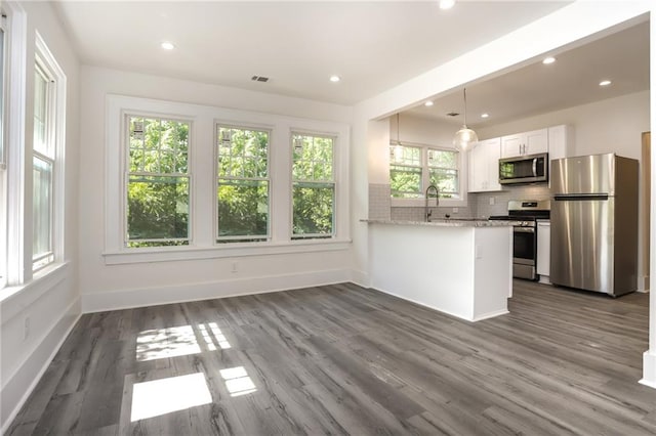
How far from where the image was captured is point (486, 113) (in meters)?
5.90

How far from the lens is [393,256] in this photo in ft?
15.4

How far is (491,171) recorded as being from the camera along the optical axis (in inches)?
256

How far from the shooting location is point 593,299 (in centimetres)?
450

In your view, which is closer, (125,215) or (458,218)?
(125,215)

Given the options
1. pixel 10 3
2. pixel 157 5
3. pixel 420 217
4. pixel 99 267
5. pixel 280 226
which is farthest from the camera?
pixel 420 217

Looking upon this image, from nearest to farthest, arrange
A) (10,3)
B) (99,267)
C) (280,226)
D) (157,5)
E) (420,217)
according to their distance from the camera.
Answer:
(10,3), (157,5), (99,267), (280,226), (420,217)

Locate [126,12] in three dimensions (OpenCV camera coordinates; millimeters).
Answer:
(-1623, -1656, 2840)

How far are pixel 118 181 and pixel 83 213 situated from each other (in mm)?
485

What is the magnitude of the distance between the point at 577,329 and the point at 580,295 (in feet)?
5.62

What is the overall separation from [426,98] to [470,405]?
3249 mm

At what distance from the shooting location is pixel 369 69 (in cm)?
398

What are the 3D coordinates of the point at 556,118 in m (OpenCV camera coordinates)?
(3.77, -1.65, 5.83)

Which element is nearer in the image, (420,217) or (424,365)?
(424,365)

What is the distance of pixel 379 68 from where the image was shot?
3.95m

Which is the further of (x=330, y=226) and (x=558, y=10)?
(x=330, y=226)

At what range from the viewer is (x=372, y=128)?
17.0 ft

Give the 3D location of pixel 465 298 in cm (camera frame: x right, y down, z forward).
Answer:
(142, 83, 364)

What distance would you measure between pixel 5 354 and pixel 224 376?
3.90 ft

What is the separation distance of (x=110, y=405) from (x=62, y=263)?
162 centimetres

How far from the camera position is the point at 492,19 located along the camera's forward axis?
2947mm

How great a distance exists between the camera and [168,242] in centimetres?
427

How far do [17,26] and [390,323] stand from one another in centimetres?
358
